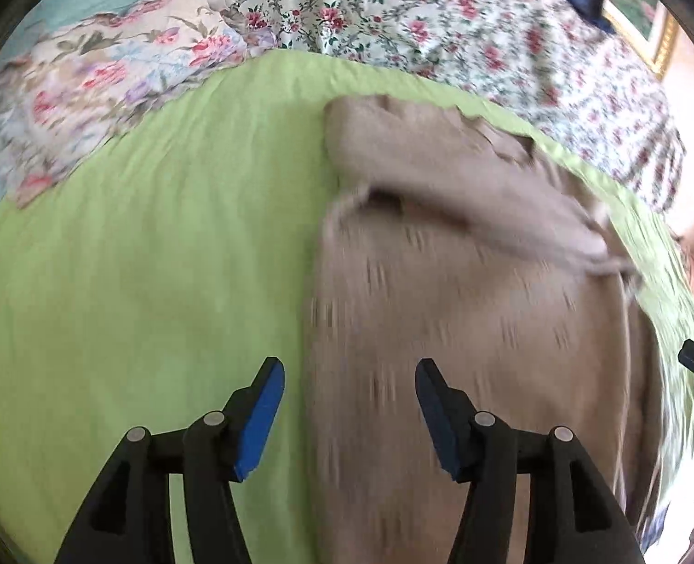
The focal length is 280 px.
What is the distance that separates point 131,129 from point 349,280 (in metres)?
0.320

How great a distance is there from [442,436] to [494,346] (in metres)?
0.122

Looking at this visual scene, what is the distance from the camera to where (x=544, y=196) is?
0.941 ft

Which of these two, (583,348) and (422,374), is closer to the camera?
(422,374)

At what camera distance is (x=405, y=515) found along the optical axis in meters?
0.107

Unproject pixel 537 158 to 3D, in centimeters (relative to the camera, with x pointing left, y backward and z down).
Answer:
(-28.9, -33.3, -19.2)

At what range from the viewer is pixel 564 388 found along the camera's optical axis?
16.1 cm

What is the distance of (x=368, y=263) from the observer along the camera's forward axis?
0.595 ft

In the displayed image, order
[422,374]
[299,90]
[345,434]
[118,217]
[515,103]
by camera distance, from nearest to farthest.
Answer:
[422,374]
[345,434]
[118,217]
[299,90]
[515,103]

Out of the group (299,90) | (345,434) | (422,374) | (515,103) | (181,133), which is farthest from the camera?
(515,103)

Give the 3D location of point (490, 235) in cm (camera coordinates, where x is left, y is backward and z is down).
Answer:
(-12.3, -22.0, -4.0)

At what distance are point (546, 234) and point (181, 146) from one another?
379 mm

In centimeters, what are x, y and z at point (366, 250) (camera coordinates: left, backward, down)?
(-1.3, -18.6, -2.1)

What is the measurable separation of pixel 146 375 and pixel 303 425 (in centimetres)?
9.0

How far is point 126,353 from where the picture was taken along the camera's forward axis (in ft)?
0.402

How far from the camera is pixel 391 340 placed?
15.9cm

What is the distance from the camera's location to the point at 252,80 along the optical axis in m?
0.292

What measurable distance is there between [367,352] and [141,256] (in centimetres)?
16.4

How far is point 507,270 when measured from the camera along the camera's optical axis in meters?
0.209

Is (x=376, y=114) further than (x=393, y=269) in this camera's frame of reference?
Yes

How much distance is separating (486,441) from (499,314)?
147mm

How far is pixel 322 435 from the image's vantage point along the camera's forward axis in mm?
126

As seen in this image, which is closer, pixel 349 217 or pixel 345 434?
pixel 345 434
